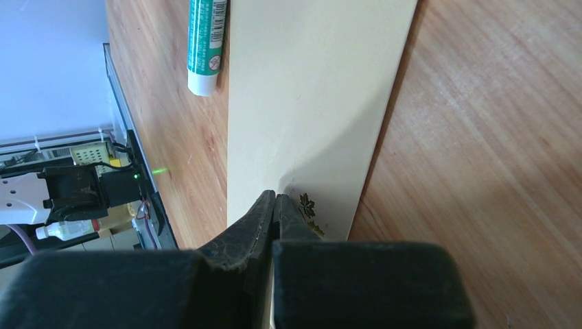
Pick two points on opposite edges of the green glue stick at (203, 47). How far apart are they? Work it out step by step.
Physical size: about 1.9 cm
Edges: (188, 47), (221, 48)
Size in the image = sqrt((221 - 188)^2 + (48 - 47)^2) = 33 px
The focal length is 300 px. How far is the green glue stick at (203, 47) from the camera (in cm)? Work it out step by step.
Distance = focal length * physical size / size in the image = 300 * 1.9 / 33 = 17.3 cm
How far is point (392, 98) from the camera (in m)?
0.091
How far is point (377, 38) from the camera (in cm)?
8.9
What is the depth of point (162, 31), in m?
0.267
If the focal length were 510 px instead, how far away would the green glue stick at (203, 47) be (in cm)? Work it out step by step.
Distance = focal length * physical size / size in the image = 510 * 1.9 / 33 = 29.4 cm
